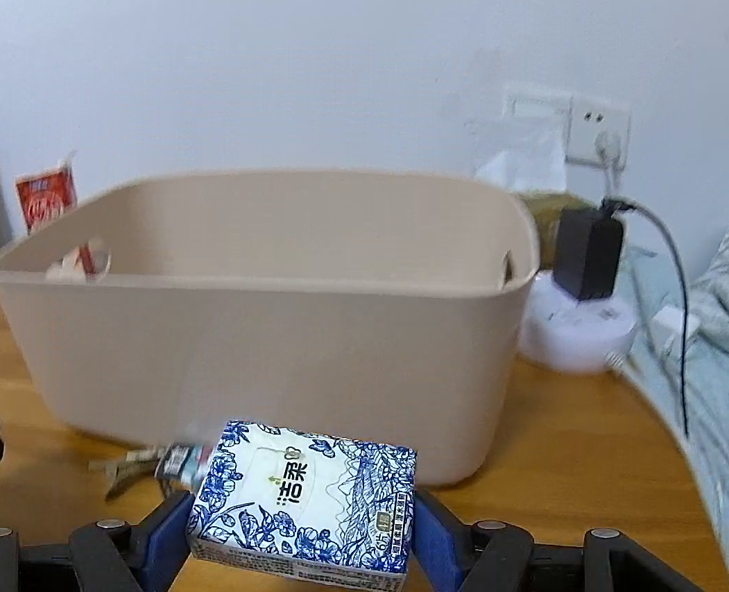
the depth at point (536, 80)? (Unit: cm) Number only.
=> 61.0
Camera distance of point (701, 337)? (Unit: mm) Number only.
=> 529
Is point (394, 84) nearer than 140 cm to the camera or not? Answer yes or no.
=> yes
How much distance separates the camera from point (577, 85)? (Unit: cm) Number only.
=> 60.6
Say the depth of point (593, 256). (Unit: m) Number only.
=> 0.373
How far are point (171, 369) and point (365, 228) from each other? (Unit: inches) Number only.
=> 8.1
